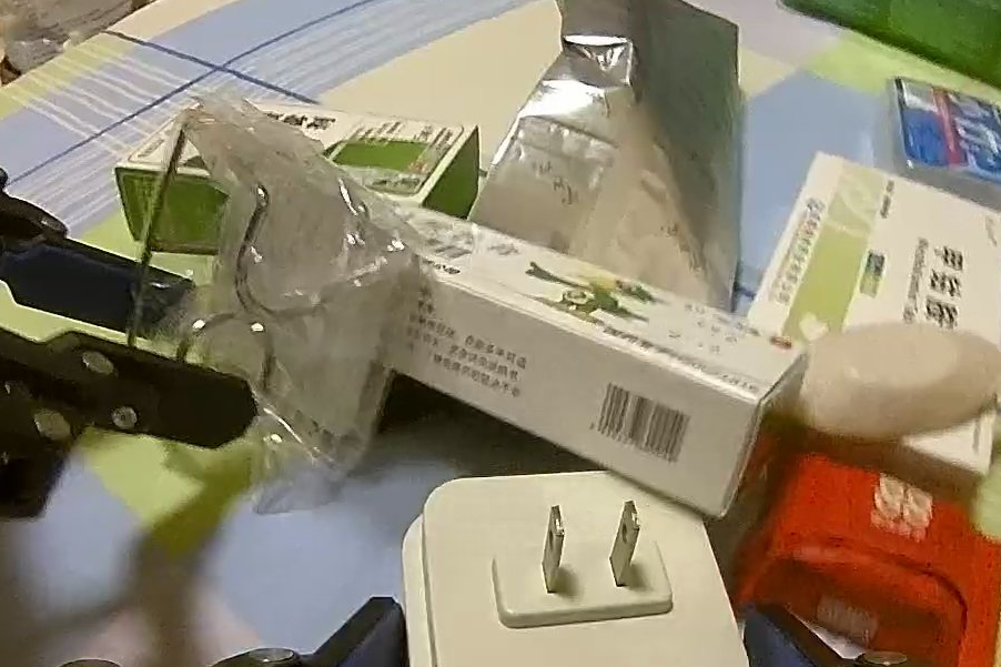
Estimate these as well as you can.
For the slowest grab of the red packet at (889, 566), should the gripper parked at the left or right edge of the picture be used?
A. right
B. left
B.

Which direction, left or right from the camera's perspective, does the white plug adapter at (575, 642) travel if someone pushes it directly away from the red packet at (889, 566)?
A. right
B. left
B.

